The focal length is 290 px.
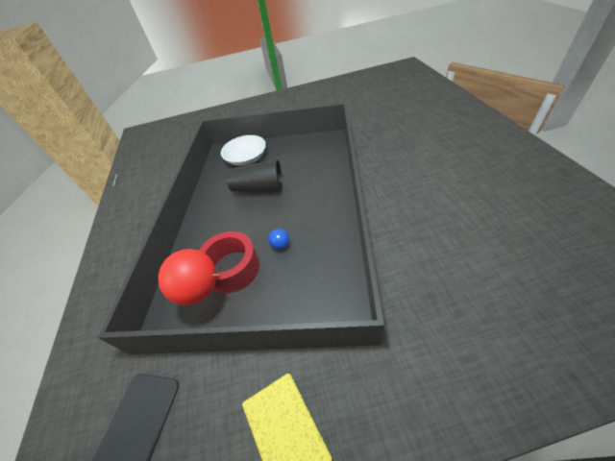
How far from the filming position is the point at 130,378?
1.450ft

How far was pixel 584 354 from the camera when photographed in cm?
38.6

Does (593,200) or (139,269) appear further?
(593,200)

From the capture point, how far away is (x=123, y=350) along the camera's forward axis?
0.450 metres

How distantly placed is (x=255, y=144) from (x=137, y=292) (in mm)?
476

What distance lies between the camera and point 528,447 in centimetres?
33.4

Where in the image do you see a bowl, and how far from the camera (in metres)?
(243, 150), 0.795 metres

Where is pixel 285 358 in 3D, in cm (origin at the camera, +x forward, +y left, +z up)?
(43.2, 3.2, -19.2)

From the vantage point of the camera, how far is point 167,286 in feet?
1.330

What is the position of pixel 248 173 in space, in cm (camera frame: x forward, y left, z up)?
(63.0, 12.9, 12.5)

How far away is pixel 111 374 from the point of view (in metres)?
0.450

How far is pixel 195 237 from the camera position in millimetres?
612

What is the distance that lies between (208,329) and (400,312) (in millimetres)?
289

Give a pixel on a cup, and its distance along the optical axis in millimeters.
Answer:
(256, 178), 627 millimeters

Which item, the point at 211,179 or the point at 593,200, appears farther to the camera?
the point at 211,179

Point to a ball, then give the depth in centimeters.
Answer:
(279, 239), 53.4 centimeters

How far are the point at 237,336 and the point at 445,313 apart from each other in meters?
0.313

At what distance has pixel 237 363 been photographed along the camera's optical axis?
1.431ft

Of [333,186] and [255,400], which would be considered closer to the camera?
[255,400]

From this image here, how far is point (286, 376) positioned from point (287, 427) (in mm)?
57
